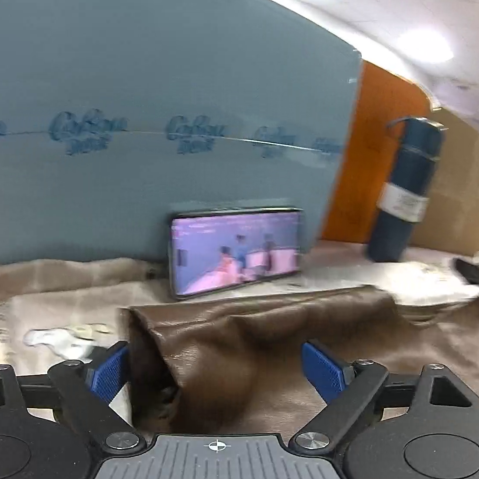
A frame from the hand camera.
Q: Asked to hand over the right-hand one of the two as seen in the picture, which would you give, the blue vacuum bottle at (402, 203) or the phone at (218, 251)?
A. the phone B. the blue vacuum bottle
A: B
Q: Measuring horizontal pixel position from the image's left edge, is the blue vacuum bottle at (402, 203) nearer to that edge than the phone at (218, 251)?
A. yes B. no
A: B
